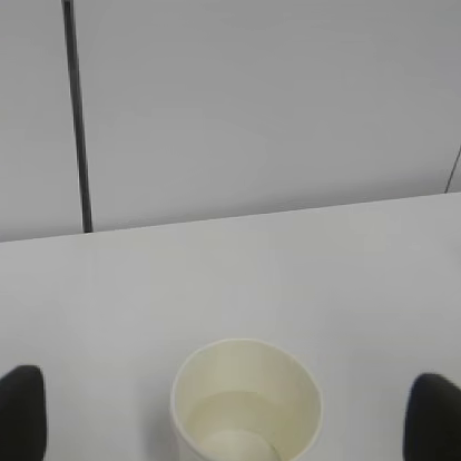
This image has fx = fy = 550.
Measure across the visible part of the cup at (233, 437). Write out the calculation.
Physical span ≈ 6.0 cm
Edges: (177, 437), (316, 437)
Apparent span = 316 - 177 = 139 px
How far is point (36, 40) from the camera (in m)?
0.379
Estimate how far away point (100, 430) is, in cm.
31.8
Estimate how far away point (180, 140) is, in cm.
45.6
